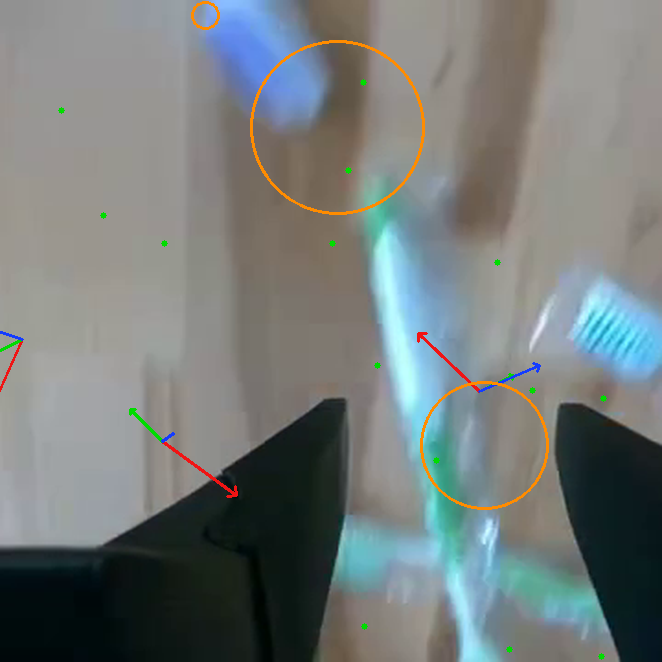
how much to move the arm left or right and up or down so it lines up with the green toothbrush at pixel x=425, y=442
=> Left by 0 centimeters, down by 4 centimeters
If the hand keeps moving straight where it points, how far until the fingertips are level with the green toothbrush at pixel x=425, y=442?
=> 7 centimeters
